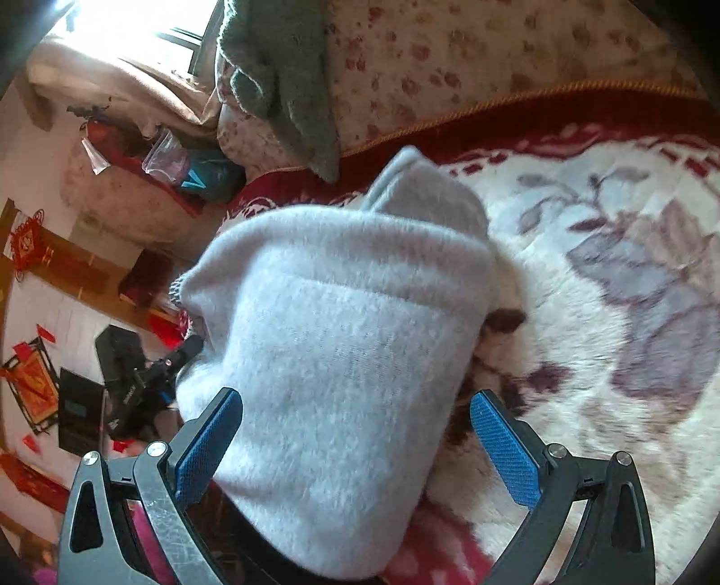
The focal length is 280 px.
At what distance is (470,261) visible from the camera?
120 mm

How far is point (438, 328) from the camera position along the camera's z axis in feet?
0.39

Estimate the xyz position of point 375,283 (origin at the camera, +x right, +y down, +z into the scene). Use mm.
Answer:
(8, -12, 121)

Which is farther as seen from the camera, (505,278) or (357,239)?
(505,278)

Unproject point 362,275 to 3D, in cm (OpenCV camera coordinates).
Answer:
(0.3, -1.6, 12.3)

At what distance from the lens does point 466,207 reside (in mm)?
138

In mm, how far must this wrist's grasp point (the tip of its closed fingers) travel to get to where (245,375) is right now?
57

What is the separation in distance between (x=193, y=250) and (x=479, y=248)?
5.632 feet

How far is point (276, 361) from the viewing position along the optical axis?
4.90 inches

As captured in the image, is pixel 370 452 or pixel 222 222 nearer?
pixel 370 452

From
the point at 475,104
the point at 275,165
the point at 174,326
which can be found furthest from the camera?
the point at 174,326

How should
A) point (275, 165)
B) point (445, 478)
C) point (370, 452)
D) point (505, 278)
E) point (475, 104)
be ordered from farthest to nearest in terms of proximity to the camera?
point (275, 165), point (475, 104), point (505, 278), point (445, 478), point (370, 452)

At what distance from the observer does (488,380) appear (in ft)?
0.47

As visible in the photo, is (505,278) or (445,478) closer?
(445,478)

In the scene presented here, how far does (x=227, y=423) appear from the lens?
92 millimetres

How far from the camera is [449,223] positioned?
13.7cm

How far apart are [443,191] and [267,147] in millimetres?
653

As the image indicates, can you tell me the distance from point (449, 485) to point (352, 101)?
0.52 metres

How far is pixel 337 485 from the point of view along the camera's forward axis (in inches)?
4.14

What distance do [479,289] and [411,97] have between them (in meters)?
0.34

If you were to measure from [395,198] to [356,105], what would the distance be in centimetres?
36.7

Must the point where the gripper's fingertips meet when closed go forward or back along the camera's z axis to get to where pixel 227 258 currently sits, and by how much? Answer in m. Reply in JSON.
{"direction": "forward", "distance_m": 0.033}

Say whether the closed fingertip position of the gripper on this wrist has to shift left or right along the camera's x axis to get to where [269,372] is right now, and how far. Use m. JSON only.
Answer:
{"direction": "left", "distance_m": 0.042}

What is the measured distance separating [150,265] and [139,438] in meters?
1.48

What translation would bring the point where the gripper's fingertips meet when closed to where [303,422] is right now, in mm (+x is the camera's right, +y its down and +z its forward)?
(-25, 14, -13)

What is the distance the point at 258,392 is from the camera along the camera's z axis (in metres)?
0.12

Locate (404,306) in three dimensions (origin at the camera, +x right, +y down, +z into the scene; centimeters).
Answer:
(2.1, -0.2, 11.8)
